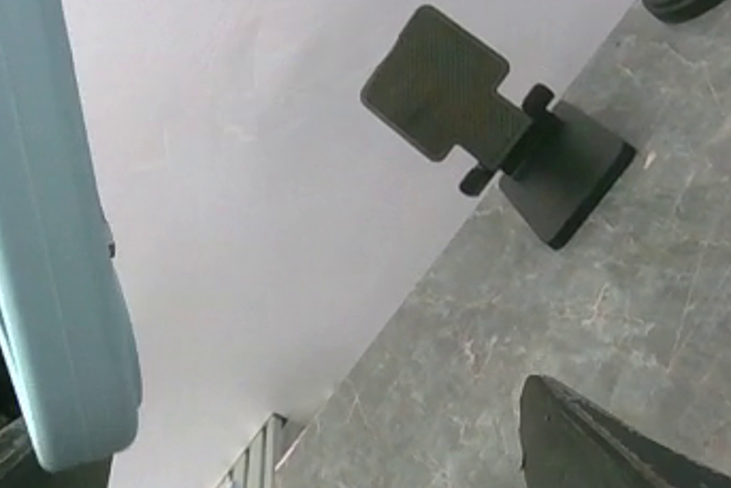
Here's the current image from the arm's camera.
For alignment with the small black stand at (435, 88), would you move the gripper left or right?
right
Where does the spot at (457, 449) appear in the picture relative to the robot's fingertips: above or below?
below
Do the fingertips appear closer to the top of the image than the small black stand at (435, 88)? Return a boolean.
false
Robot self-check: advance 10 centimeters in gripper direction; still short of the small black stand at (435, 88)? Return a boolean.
true
